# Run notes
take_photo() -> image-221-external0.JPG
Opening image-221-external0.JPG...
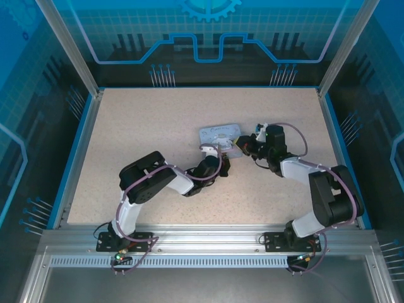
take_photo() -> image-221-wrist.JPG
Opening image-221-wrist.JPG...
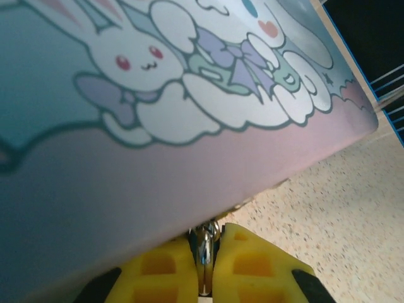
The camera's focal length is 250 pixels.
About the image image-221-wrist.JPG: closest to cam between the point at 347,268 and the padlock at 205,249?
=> padlock at 205,249
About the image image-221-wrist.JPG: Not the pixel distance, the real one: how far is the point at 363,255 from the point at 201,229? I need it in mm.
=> 184
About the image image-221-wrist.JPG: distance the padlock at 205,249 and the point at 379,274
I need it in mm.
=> 202
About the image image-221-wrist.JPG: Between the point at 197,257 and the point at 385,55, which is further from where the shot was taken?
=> point at 385,55
